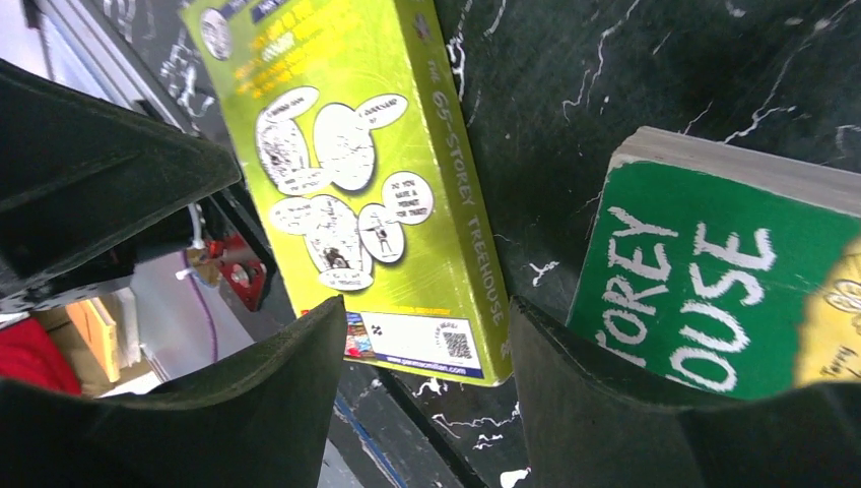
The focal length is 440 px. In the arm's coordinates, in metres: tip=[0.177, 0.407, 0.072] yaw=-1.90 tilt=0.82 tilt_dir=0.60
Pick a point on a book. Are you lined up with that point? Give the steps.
Book: at (330, 73)
Where the gripper would land if it went straight down: (462, 268)
Gap right in the picture ≈ -0.064 m
Gap up in the picture ≈ 0.069 m
Picture right, in the arm's axes = (cos(yaw), sin(yaw)) = (cos(-1.90), sin(-1.90)) = (-0.323, -0.946)
Picture up, in the arm's axes = (-sin(yaw), cos(yaw)) = (0.946, -0.323)
Move = gap right × picture right + gap up × picture up = -0.064 × (-0.323, -0.946) + 0.069 × (0.946, -0.323) = (0.086, 0.038) m
New position = tip + move = (0.177, 0.407) + (0.086, 0.038) = (0.263, 0.445) m
Distance to move = √(0.086² + 0.038²) = 0.094 m
Lined up (within 0.02 m)? 0.094 ≥ 0.02, so no
